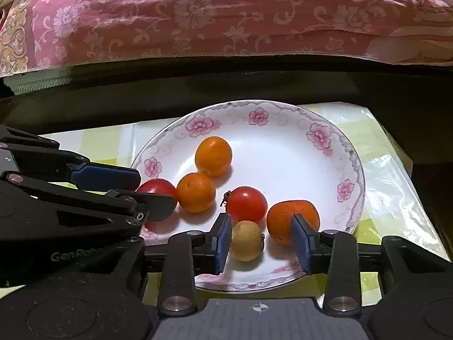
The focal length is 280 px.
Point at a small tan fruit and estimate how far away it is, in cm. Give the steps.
Position in the image: (246, 240)
Opposite edges: (244, 262), (250, 220)
Span in the image = √((250 − 244)² + (262 − 220)²) = 42 px
Physical span ≈ 2.8 cm
Distance = focal length × physical span ÷ span in the image = 280 × 2.8 ÷ 42 = 18.7 cm
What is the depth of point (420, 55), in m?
0.286
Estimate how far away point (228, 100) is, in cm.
30.9
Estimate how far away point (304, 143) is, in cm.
25.3
